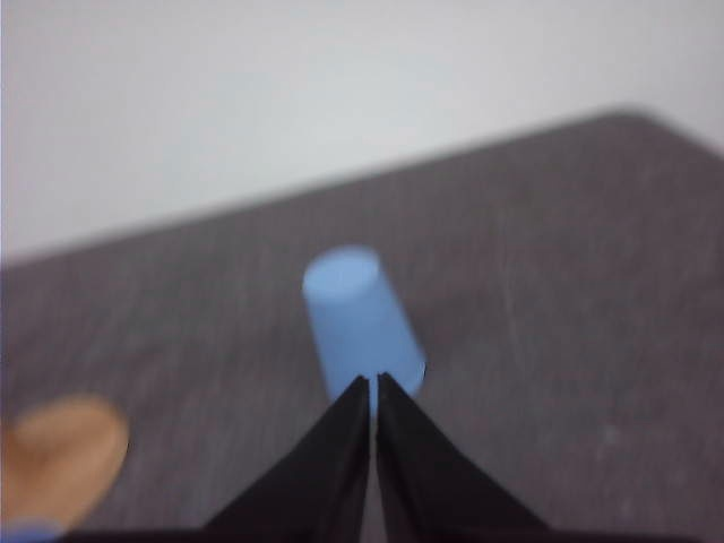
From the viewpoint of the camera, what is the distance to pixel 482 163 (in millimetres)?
714

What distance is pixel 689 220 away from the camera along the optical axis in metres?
0.502

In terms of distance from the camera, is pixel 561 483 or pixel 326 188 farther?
pixel 326 188

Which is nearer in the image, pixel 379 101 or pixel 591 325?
pixel 591 325

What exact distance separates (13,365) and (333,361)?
41.7 cm

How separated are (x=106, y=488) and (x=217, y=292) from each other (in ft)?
0.816

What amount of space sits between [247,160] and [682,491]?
65.7 cm

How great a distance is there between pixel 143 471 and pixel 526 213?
0.453m

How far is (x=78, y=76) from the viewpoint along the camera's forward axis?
68.4 cm

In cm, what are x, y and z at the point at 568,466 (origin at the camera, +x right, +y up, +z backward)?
(12.5, -12.5, -32.7)

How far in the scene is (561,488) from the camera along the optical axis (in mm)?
316

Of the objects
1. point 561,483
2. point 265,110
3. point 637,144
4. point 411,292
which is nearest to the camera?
point 561,483

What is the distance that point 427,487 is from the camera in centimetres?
7.7

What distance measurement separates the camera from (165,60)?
680 millimetres

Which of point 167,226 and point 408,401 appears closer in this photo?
point 408,401

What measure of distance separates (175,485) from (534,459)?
10.24 inches

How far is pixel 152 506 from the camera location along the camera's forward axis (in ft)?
1.230

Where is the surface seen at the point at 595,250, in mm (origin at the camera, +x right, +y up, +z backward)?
(216, 19, -496)

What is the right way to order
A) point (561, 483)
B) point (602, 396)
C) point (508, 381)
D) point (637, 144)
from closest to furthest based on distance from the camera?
point (561, 483)
point (602, 396)
point (508, 381)
point (637, 144)

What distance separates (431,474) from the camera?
0.080 meters

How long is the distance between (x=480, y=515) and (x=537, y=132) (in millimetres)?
762

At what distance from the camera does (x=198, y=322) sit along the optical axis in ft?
1.819

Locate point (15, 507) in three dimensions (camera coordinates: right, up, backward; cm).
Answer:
(-27.1, -18.0, -38.6)
